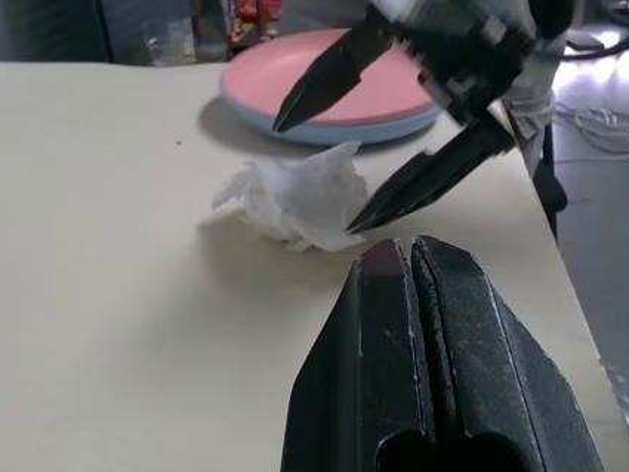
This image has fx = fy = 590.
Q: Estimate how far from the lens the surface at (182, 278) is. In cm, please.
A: About 29.4 centimetres.
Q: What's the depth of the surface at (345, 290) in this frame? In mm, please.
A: About 80 millimetres.
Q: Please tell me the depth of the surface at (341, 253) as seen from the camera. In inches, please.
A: About 12.0 inches.
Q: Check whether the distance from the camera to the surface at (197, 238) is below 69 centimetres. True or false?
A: True.
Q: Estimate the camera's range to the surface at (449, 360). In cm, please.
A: About 6.5 centimetres.
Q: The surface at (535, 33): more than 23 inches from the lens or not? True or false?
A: False.
